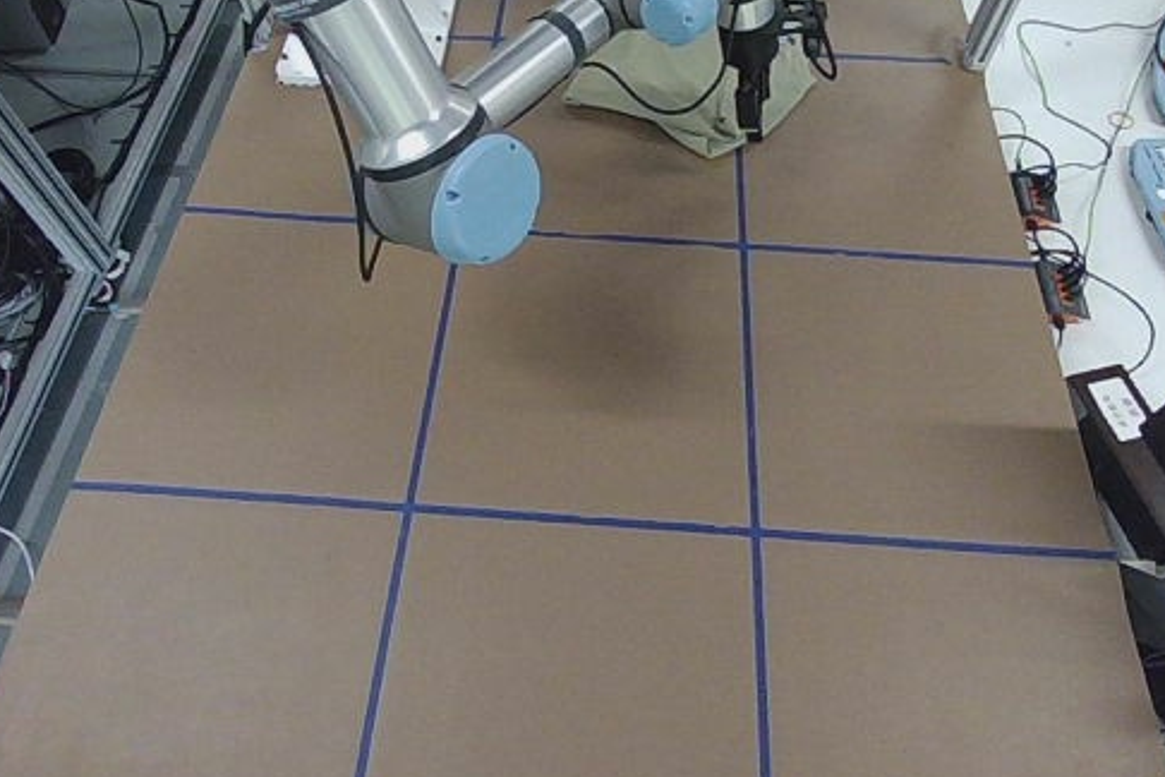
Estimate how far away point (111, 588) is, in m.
0.974
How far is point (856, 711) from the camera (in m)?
0.907
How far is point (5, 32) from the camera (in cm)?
244.3
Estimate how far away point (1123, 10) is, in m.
1.699
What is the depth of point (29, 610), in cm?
96.3
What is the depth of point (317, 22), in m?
0.679
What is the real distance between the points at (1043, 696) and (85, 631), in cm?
101.0
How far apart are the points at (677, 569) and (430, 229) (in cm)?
49.1
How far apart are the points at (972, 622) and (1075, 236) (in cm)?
66.9
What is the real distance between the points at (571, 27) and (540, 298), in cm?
36.4
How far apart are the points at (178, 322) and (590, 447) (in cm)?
56.7
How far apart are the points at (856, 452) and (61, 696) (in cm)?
90.9
